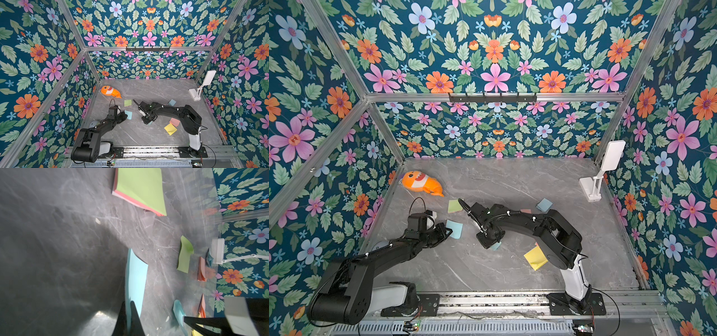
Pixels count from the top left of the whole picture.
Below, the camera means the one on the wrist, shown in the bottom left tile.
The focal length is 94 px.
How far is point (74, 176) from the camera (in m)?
0.076
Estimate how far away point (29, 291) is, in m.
0.062
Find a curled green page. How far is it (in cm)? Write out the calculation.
Location: (184, 255)
Endpoints: (183, 272), (188, 240)
Size in the image = √((188 - 183)² + (272 - 240)²) = 32 px
True size ≈ 7.8 cm
Distance = focal length · true size / size in the image = 94 · 7.8 / 32 = 22.9 cm
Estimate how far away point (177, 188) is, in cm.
19.3
